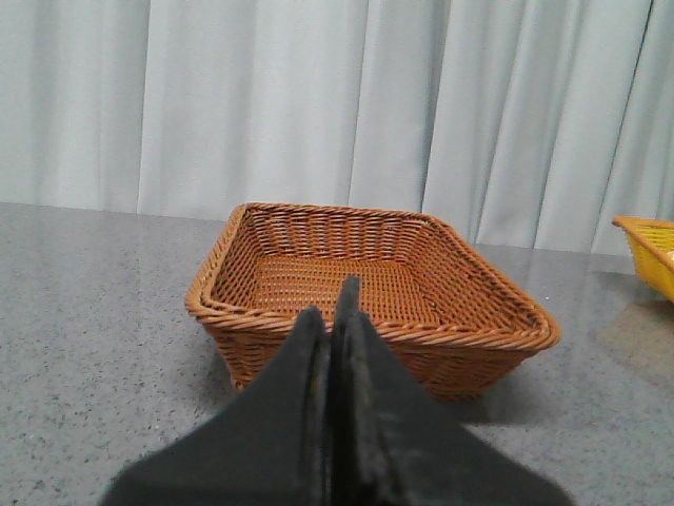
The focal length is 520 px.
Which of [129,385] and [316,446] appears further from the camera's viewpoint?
[129,385]

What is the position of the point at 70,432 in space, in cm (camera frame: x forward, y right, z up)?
(29.1, -15.0, -11.3)

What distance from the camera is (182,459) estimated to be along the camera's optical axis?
2.40 inches

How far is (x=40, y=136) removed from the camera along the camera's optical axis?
0.755 m

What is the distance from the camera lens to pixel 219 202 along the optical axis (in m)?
0.794

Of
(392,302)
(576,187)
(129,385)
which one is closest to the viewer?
(129,385)

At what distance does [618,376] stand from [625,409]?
5.3cm

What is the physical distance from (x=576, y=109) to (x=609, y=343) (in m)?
0.424

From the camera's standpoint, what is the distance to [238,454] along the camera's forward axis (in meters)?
0.062

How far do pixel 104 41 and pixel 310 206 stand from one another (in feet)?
1.263

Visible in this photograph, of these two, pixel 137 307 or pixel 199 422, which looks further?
pixel 137 307

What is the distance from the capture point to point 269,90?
0.753m

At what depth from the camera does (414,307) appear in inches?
19.29

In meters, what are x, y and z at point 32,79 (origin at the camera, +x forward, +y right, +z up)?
(0.733, -0.431, 0.211)

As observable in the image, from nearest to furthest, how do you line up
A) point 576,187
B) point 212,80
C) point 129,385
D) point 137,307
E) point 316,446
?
point 316,446, point 129,385, point 137,307, point 212,80, point 576,187

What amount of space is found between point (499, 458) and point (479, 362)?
276mm

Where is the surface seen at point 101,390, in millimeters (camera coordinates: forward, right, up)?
(333, -151, -103)

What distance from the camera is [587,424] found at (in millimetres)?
349

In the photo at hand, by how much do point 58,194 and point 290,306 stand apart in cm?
50.5

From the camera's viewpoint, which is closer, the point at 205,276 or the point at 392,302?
the point at 205,276

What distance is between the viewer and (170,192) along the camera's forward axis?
0.784m

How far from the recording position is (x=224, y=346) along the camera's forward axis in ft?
1.043

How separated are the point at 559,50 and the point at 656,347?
472 mm
